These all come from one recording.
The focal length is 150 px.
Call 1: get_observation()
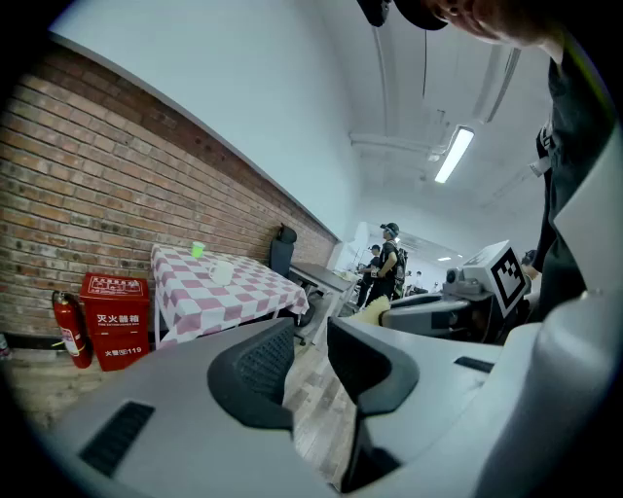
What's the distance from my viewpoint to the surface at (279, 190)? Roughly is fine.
The depth is 1.3 metres.
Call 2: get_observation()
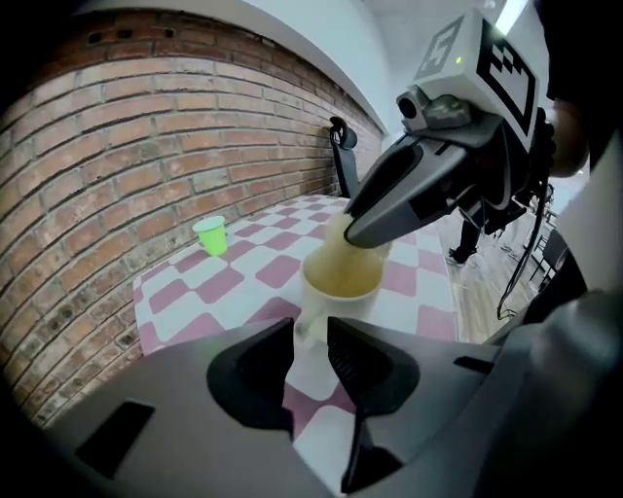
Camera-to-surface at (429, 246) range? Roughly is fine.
I'd say 0.3 metres.
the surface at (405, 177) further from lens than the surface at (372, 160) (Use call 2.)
No.
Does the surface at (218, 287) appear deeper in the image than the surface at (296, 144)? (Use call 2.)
No.
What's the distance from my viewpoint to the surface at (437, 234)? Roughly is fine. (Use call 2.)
Its depth is about 0.4 metres.
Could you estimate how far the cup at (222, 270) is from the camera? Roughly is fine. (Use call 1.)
The depth is 0.6 metres.
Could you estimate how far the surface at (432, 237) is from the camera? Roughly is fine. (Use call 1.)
Close to 2.7 metres.
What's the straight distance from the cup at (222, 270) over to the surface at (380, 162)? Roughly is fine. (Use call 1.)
About 3.3 metres, straight-line.
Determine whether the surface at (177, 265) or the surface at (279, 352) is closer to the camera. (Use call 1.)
The surface at (279, 352) is nearer the lens.
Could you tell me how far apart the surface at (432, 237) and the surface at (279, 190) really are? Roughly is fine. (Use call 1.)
About 3.3 metres apart.
